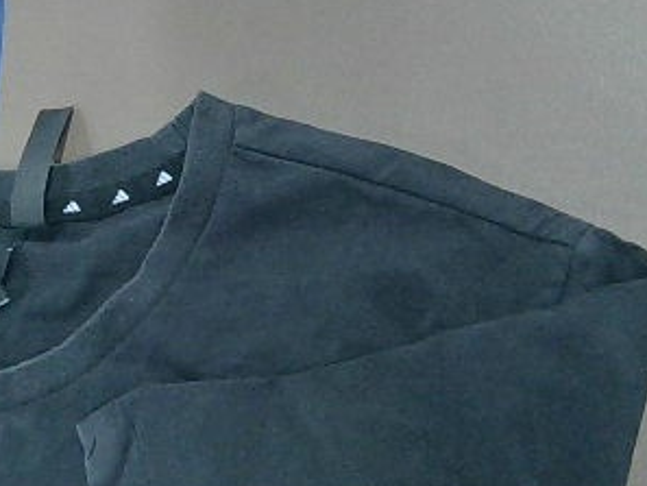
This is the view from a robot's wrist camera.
pixel 436,247 depth (from camera):
34.5 centimeters
distance camera to pixel 112,454:
34.2 centimeters
depth reading for pixel 399,330:
33.8 centimeters
pixel 393,362 depth value:
33.4 centimeters
pixel 190,330 distance from viewpoint:
35.6 centimeters
straight-line distance pixel 112,454 to pixel 436,247:
13.2 centimeters
straight-line distance pixel 393,362 to pixel 382,295:
2.4 centimeters
